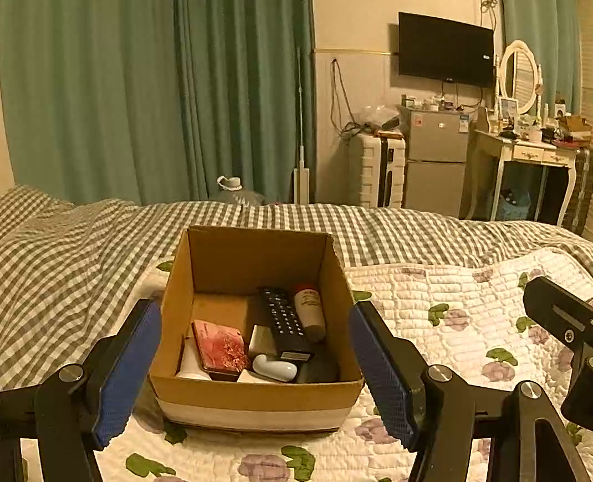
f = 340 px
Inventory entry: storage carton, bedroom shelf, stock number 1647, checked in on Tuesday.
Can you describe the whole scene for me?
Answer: An open cardboard box holding a remote and other small items sits on a bed, between the dark jaws of a gripper. Behind the bed are green curtains, a suitcase, a small fridge, a wall-mounted TV and a dressing table with a mirror.
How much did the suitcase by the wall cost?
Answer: Can't tell from the photo
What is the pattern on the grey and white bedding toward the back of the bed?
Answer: A checked pattern
How far away from the viewer does the pale blue-white case at (274, 366) sit, in feet?
Answer: 1.0 feet.
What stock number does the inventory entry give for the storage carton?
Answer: The stock number given is 1647.
